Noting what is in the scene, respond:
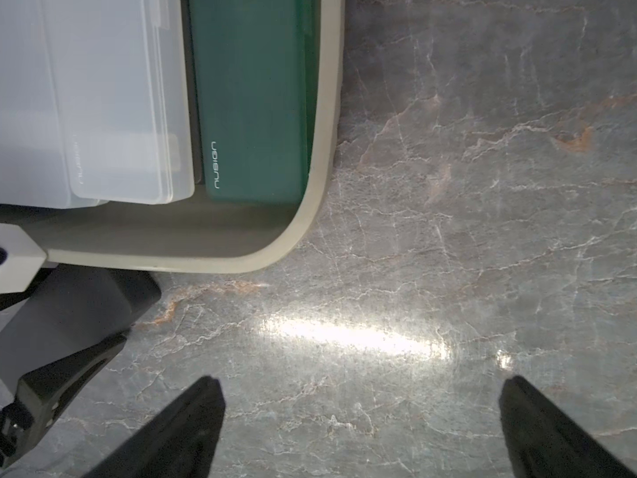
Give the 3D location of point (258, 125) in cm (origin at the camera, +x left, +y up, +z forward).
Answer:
(3.3, 6.2, 17.6)

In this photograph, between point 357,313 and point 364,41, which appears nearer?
point 364,41

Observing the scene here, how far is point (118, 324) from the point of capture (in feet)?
0.86

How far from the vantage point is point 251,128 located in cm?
17.8

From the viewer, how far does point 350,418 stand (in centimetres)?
23.7

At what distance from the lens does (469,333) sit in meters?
0.19

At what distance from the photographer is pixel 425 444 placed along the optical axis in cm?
21.9

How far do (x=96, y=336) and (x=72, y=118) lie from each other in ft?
0.54

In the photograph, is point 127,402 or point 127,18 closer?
point 127,18

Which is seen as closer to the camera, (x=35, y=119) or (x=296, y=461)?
(x=35, y=119)

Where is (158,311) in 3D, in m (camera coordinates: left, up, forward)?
(0.136, -0.058, 0.280)

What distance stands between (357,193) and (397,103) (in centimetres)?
5.8

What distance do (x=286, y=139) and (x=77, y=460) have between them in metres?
0.41

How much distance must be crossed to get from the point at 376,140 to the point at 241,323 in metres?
0.17

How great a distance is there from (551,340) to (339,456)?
0.602 ft

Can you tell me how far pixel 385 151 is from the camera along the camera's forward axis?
7.21 inches

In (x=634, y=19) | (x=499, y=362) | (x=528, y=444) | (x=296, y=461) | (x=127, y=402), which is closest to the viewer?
(x=528, y=444)

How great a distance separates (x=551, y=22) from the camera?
139mm

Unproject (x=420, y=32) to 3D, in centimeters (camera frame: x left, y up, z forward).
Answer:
(-5.9, 11.1, 16.1)

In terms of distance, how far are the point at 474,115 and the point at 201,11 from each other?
0.16 meters

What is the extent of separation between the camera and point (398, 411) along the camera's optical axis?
0.725 ft

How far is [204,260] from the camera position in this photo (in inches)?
6.56

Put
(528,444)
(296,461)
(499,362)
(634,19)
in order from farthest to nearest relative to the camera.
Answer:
(296,461), (499,362), (634,19), (528,444)
